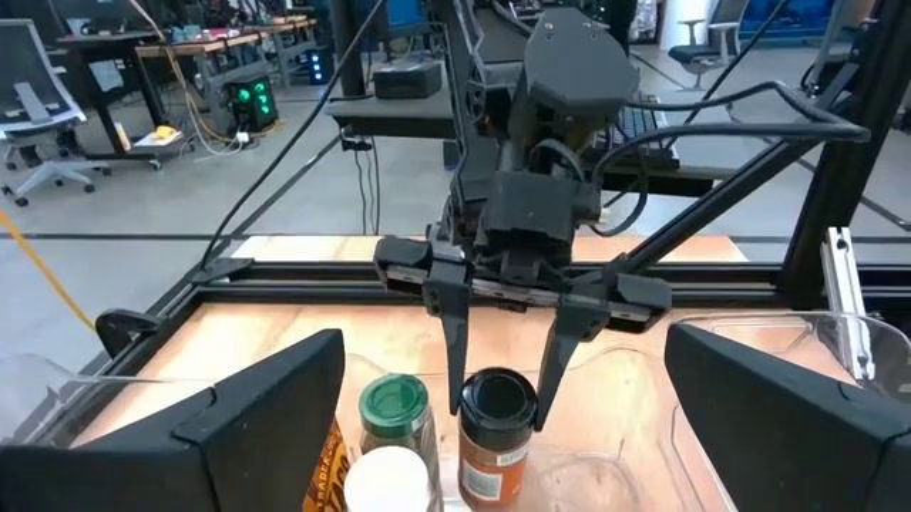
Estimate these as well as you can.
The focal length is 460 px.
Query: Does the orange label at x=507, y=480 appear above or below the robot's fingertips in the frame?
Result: In the frame, the orange label at x=507, y=480 is below the robot's fingertips.
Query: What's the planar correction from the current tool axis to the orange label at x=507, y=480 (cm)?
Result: To center the orange label at x=507, y=480 on the tool axis, the gripper moves 1.9 centimeters right and 16.6 centimeters down.
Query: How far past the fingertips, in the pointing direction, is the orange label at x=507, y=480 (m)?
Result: About 0.122 meters, forward only.
